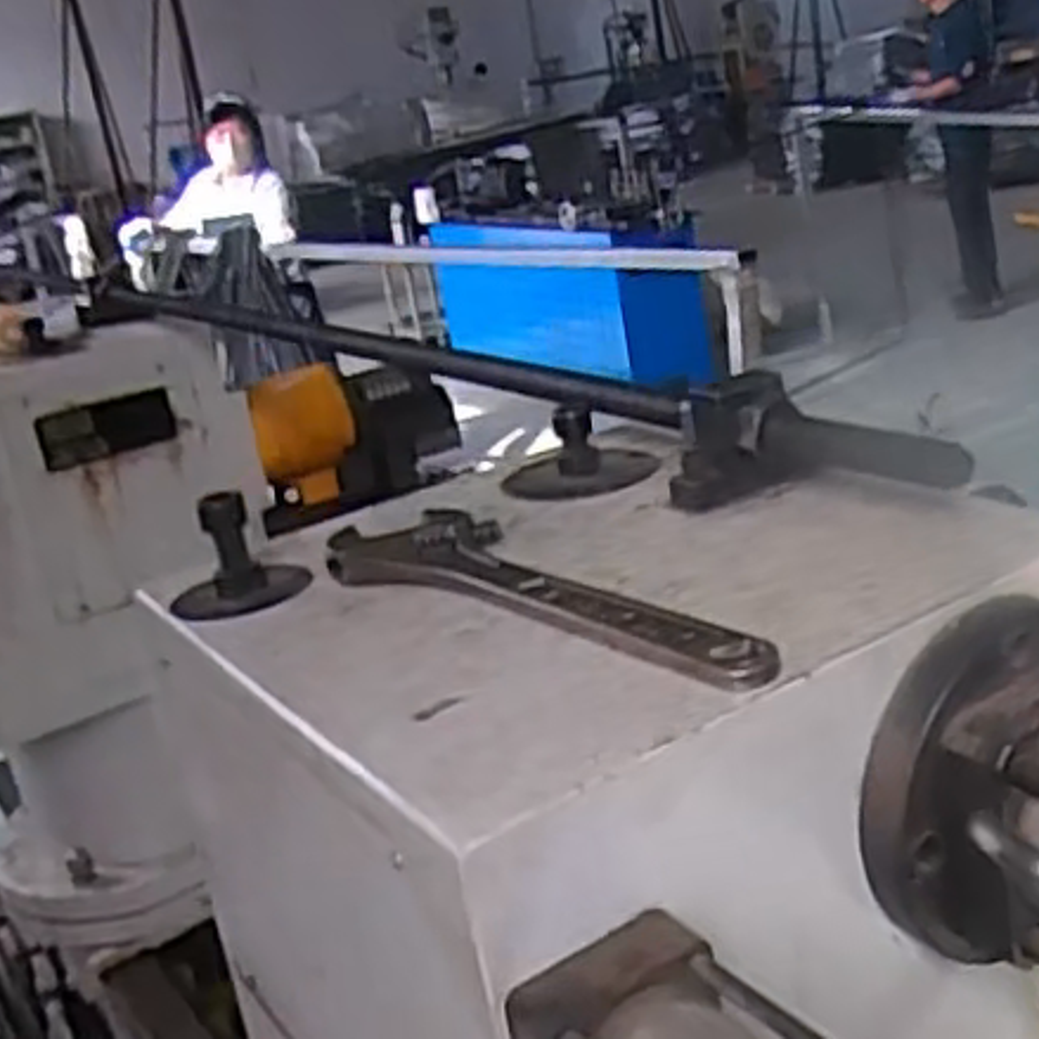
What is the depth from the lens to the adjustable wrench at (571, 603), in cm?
63.8
